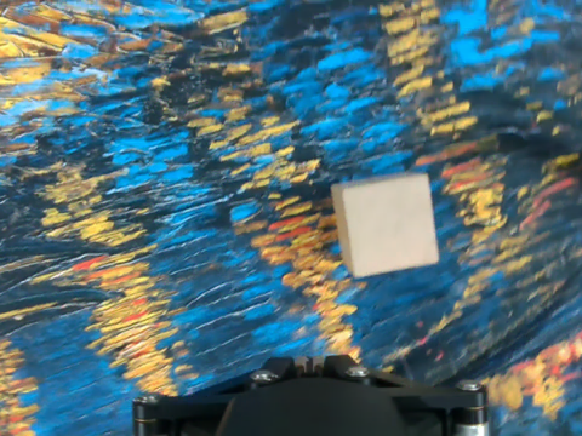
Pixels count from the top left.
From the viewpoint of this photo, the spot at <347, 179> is 16.4 in away.
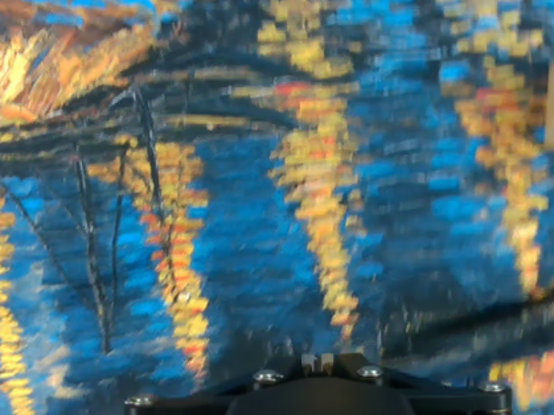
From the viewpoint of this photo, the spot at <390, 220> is 16.8 in away.
